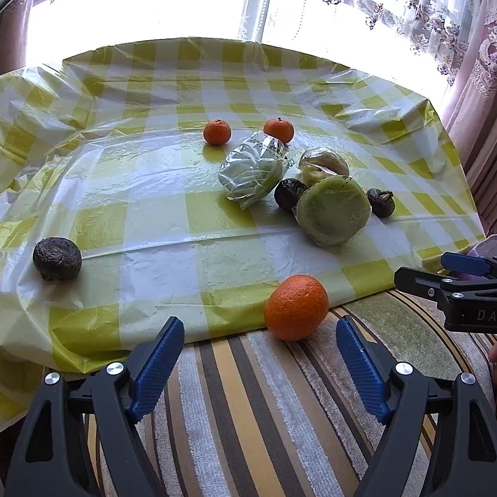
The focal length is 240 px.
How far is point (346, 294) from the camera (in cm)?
17.7
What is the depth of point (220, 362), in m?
0.132
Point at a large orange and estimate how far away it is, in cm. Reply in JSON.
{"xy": [296, 307], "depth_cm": 12.6}
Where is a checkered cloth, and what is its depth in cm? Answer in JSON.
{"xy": [135, 218], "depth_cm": 19.0}
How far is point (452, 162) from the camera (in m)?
0.375
